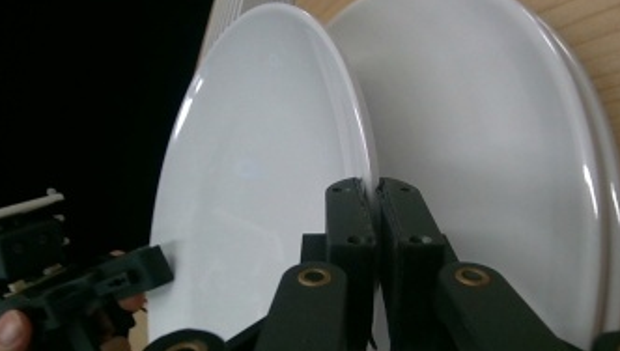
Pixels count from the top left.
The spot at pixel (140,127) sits 120 cm from the camera.
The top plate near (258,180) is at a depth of 20 cm.
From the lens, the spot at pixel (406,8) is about 15 cm away.
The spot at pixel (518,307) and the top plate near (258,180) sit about 16 cm from each other.
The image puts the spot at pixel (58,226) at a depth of 30 cm.
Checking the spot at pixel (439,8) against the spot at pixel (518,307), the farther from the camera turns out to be the spot at pixel (439,8).
